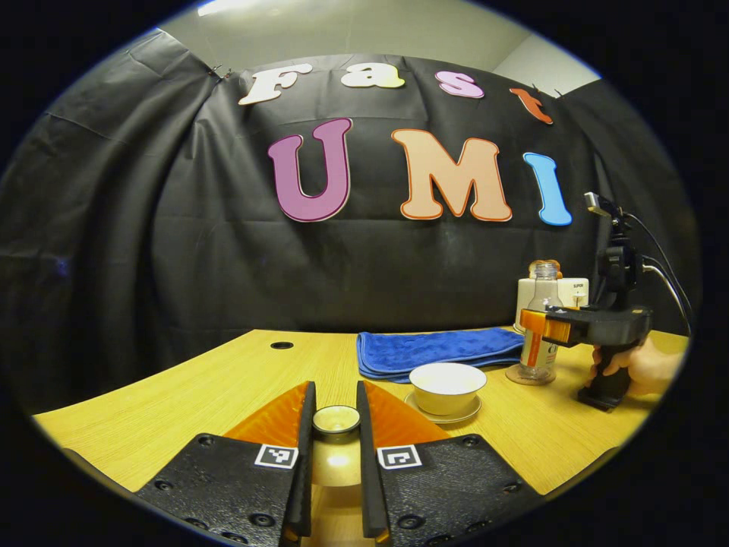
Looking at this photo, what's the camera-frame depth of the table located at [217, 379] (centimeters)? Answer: 28.6 centimeters
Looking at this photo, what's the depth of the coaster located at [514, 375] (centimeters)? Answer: 29.2 centimeters
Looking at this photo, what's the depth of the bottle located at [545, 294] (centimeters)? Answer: 28.2 centimeters
